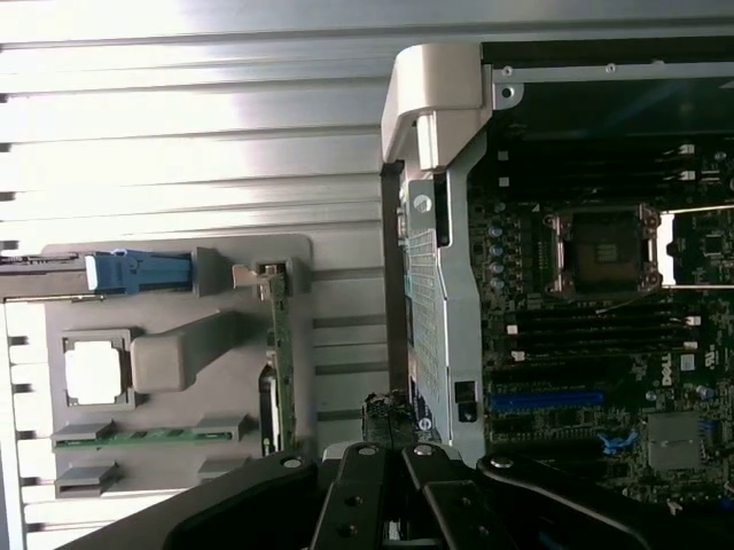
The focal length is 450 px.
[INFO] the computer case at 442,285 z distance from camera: 0.22 m
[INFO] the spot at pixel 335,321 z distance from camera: 0.38 m
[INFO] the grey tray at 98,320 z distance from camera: 0.37 m
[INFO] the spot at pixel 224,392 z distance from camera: 0.37 m
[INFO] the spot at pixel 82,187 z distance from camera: 0.37 m
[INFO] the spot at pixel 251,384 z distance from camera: 0.37 m
